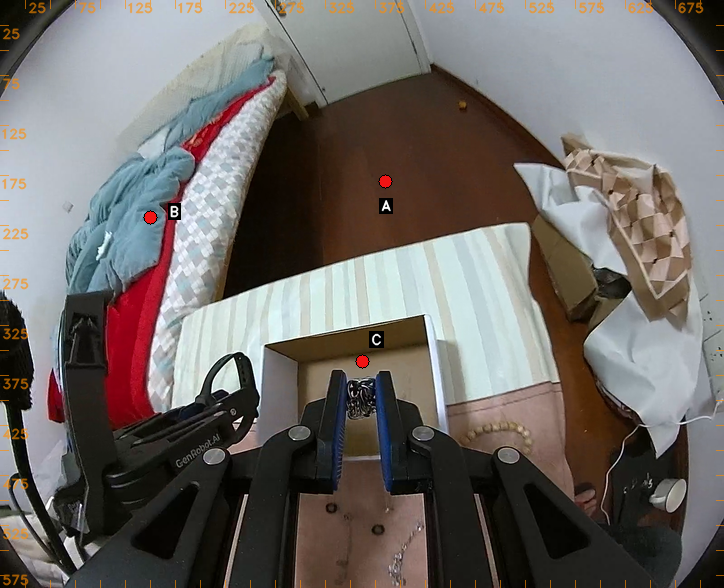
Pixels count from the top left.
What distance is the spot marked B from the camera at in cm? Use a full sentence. In camera coordinates, the spot marked B has a depth of 56.3 centimetres.
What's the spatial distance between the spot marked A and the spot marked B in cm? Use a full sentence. As the crow flies, the spot marked A to the spot marked B is 89.8 centimetres.
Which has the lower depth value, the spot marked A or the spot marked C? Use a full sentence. Measured from the camera, the closer of the spot marked A and the spot marked C is the spot marked C.
